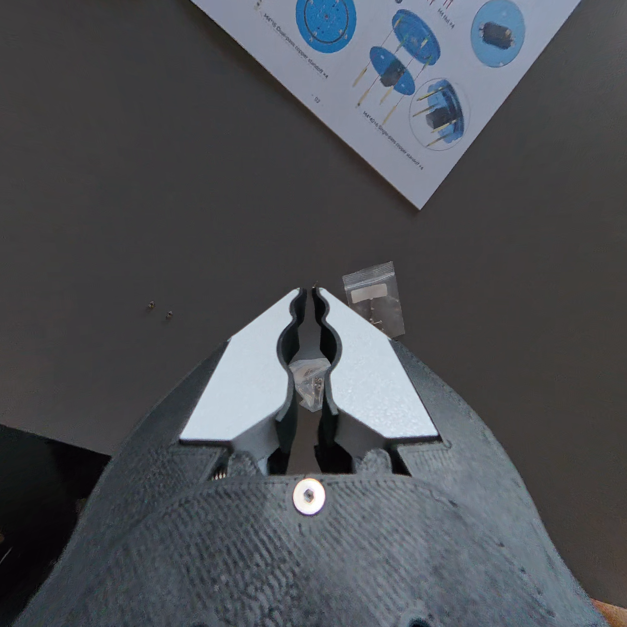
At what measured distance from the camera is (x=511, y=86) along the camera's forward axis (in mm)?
190

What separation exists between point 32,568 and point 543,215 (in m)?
0.86

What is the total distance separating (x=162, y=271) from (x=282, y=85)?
151 millimetres

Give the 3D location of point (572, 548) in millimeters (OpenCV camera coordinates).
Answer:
(265, 240, 269)

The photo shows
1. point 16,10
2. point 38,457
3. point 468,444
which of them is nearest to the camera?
point 468,444

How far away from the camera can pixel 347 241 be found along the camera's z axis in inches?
7.82

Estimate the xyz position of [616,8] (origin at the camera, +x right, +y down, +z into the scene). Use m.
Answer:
(0.216, -0.217, 0.187)

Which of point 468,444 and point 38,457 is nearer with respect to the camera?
point 468,444

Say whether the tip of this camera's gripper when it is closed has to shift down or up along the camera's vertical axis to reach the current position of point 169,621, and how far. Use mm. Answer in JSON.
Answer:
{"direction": "down", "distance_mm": 57}

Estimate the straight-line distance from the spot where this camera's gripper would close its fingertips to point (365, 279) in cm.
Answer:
6.8

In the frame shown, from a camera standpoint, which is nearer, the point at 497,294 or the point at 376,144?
the point at 376,144

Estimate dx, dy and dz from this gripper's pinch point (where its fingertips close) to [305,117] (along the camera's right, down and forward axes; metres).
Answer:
(-0.004, -0.122, 0.028)

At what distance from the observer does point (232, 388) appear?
0.08 metres

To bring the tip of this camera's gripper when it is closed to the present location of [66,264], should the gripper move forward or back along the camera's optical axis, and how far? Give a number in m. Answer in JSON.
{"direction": "forward", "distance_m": 0.028}

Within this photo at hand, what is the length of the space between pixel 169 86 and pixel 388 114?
0.479 feet

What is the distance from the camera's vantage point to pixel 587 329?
23.1 cm

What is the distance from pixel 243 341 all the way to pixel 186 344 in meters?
0.13

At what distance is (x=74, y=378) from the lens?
194 mm

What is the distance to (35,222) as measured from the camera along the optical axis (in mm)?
175

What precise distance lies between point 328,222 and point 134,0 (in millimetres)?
175

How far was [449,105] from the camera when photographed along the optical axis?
7.41 inches

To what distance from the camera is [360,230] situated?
19.8cm

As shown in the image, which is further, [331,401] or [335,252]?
[335,252]

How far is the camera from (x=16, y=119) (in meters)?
0.16

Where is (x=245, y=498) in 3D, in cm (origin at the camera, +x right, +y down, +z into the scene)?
(-1.3, 3.5, 5.0)

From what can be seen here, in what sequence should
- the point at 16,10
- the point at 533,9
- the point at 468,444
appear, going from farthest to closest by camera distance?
the point at 533,9
the point at 16,10
the point at 468,444

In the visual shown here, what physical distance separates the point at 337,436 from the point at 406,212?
0.588ft
